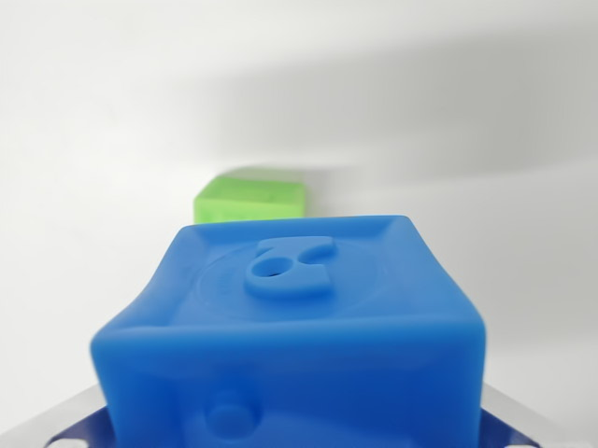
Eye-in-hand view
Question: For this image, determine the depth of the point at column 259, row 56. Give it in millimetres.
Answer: 260

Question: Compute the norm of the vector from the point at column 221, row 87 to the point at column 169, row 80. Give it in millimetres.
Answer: 29

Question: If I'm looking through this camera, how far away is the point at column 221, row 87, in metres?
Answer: 0.264

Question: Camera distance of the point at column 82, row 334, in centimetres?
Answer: 31.0

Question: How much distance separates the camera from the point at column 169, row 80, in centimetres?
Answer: 26.4

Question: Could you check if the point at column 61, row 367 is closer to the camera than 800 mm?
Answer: Yes

